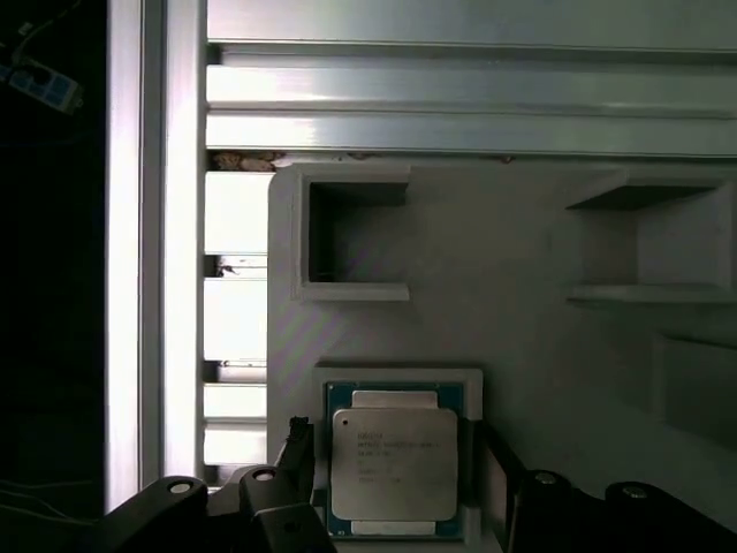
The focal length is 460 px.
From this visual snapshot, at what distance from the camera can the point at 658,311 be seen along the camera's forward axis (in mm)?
166

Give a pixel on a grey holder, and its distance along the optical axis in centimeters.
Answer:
(518, 254), 16.5 centimeters

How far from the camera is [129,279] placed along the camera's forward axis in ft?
0.561

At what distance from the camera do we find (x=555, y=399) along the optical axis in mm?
166

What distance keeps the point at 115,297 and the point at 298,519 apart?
0.127m

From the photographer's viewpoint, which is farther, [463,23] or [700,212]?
[463,23]

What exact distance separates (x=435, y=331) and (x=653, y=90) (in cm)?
12.4

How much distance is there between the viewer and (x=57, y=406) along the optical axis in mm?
1001

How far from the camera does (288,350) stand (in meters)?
0.165

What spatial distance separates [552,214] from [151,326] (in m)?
0.155

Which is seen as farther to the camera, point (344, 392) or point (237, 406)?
point (237, 406)

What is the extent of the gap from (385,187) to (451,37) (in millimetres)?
79

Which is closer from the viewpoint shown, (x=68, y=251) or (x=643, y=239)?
(x=643, y=239)

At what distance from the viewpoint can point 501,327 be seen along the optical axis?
0.165 metres

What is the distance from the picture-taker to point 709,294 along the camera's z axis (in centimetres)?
12.8

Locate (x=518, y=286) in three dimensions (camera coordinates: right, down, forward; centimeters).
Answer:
(5.5, 0.0, 16.5)

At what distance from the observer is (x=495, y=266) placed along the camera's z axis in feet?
0.542

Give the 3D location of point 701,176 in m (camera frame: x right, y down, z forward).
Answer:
(0.097, -0.031, 0.130)

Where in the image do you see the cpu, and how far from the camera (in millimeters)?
[392,467], 150 millimeters
